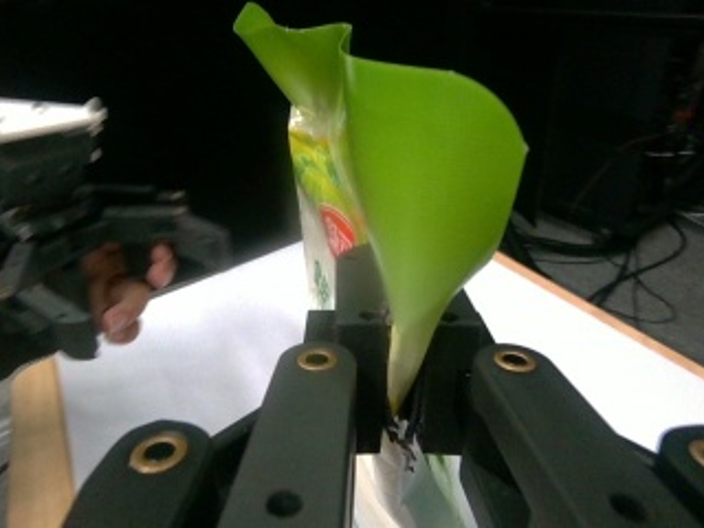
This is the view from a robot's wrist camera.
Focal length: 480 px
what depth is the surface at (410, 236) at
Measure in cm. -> 7.0 cm
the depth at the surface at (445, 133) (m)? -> 0.062 m
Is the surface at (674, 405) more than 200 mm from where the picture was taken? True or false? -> true
